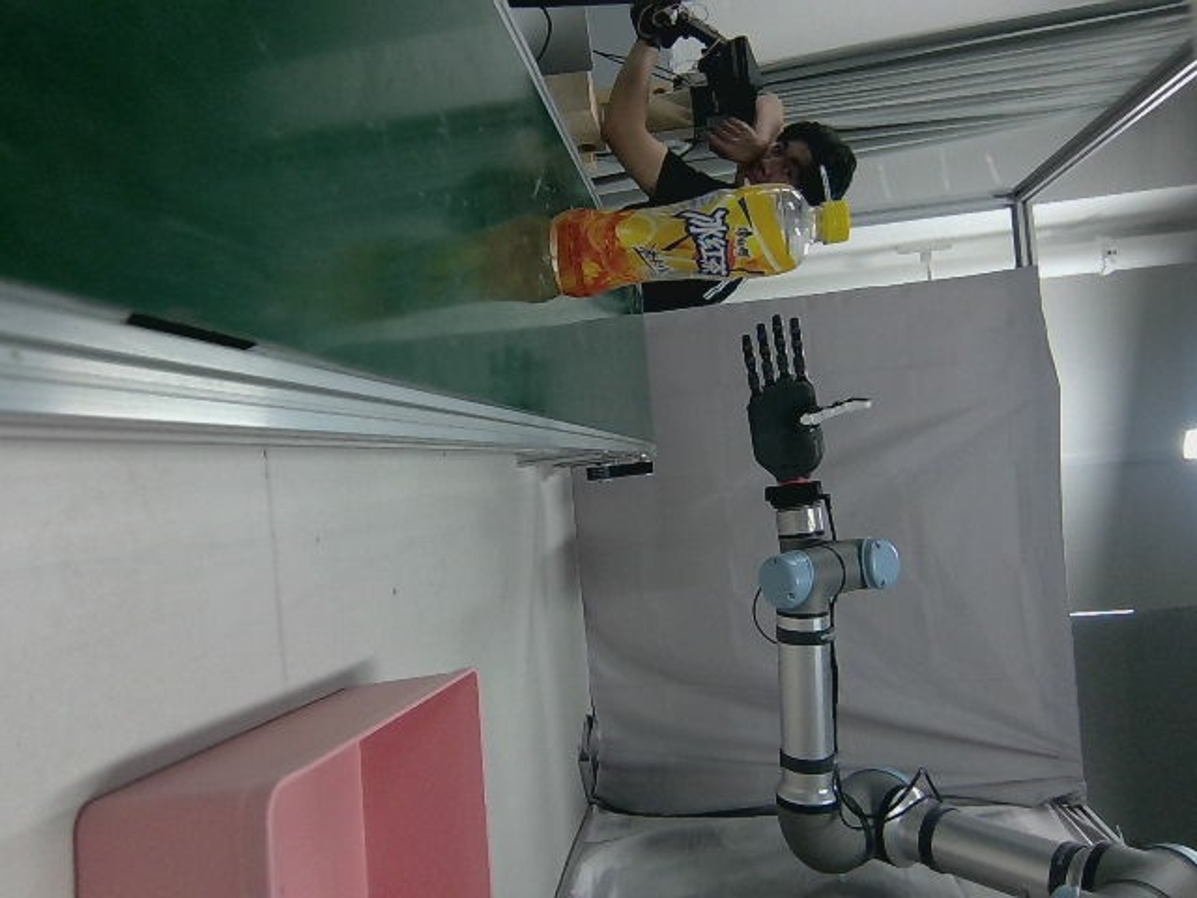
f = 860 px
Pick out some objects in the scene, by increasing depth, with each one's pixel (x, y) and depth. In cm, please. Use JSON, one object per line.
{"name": "yellow beverage bottle", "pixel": [754, 231], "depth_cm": 60.3}
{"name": "pink plastic bin", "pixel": [373, 790], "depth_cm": 69.1}
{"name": "gray curtain", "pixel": [962, 670], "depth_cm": 164.5}

